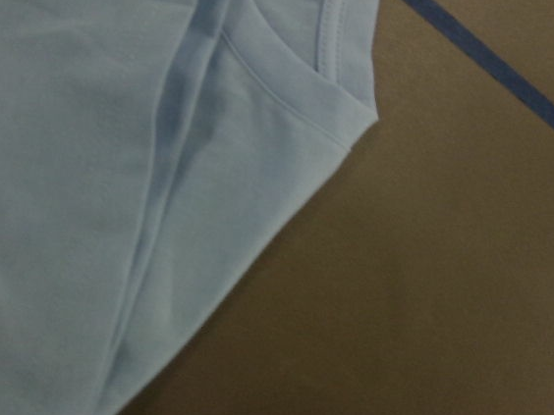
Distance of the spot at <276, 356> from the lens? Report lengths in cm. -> 17.2 cm
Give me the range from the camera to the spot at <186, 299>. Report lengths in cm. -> 16.1 cm
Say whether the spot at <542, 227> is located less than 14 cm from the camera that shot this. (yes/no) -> no
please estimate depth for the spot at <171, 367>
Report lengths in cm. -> 16.0 cm
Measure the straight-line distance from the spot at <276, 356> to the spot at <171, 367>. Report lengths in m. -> 0.039 m
